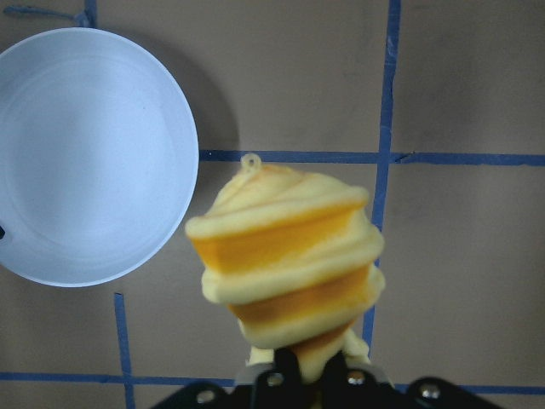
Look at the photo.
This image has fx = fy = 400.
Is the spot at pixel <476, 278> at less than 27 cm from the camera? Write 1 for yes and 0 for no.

0

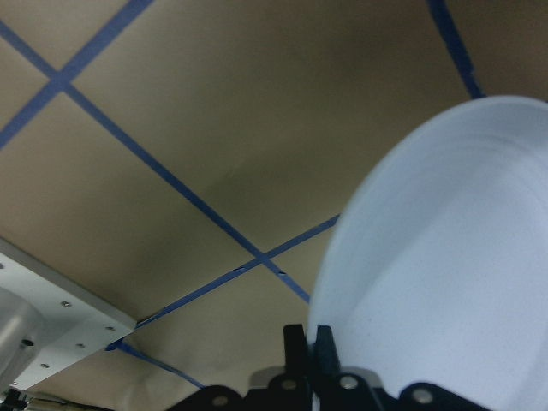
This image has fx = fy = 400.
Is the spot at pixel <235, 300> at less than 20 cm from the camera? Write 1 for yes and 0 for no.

0

